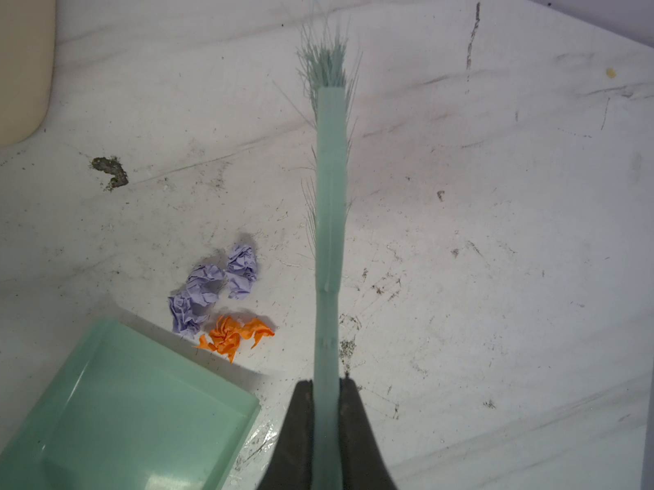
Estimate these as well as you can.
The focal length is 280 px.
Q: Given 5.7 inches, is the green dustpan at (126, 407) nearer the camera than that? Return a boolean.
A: false
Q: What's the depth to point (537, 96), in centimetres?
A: 29.7 centimetres, roughly.
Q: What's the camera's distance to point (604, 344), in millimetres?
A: Around 304 millimetres.
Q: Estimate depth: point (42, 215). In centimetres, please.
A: Close to 22.2 centimetres.
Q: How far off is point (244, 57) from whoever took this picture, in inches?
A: Around 9.8 inches.
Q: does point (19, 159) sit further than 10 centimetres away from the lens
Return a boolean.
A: true
